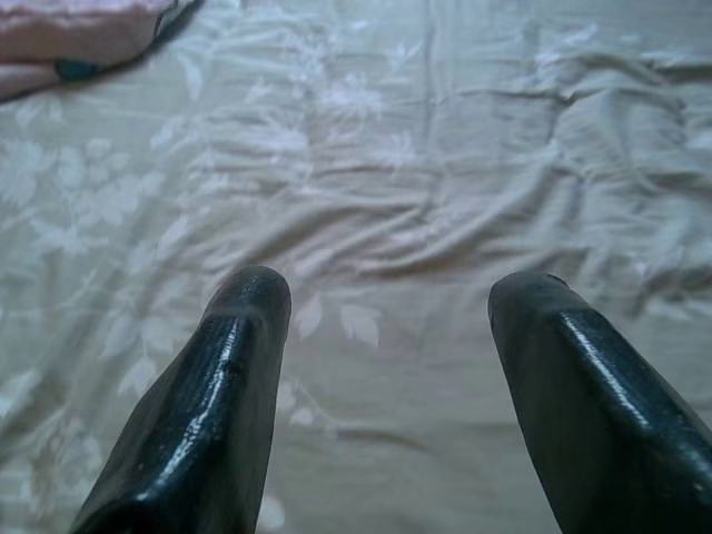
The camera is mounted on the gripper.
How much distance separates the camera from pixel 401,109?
Somewhere near 51.6 centimetres.
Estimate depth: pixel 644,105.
I'd estimate 51.2 centimetres.
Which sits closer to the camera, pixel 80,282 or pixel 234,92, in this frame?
Pretty sure it's pixel 80,282.
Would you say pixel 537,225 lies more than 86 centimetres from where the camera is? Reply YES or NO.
NO.
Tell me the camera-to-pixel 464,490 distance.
Pixel 464,490 sits about 28.9 centimetres away.
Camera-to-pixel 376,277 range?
Approximately 38.3 centimetres.
